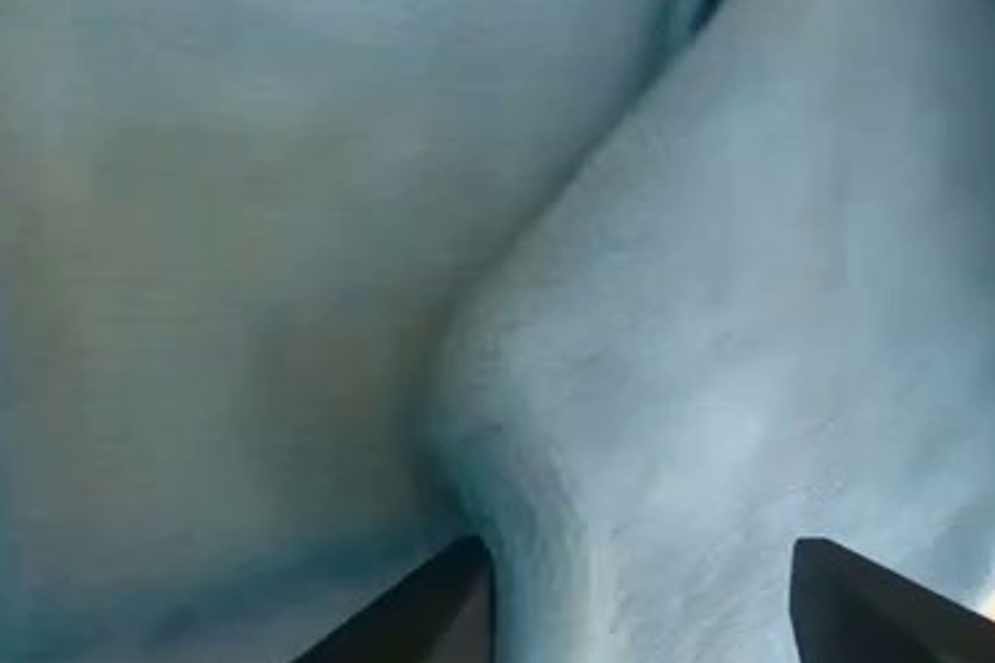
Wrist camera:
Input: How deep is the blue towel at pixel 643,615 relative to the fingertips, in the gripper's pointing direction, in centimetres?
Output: About 1.6 centimetres, forward only.
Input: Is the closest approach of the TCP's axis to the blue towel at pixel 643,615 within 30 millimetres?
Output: Yes
